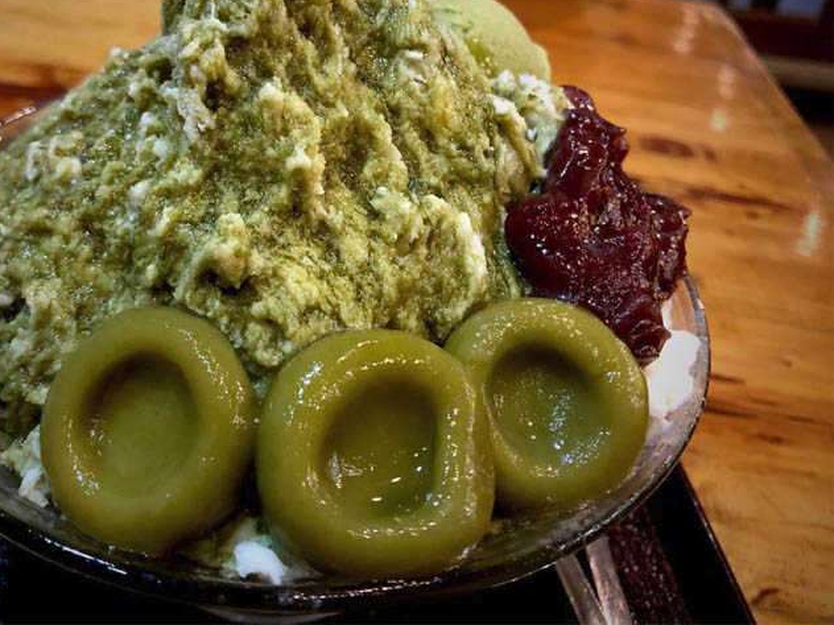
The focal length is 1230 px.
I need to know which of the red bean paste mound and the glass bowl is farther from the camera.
The red bean paste mound.
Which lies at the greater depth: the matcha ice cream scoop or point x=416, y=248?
The matcha ice cream scoop.
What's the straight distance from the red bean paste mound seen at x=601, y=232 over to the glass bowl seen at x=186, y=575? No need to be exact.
110 millimeters.
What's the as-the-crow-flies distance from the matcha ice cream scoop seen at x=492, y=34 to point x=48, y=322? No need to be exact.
125 millimeters.
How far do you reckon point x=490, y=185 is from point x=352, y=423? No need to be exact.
66 millimeters.
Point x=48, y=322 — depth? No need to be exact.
229 millimeters.
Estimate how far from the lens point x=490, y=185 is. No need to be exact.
253 millimeters.
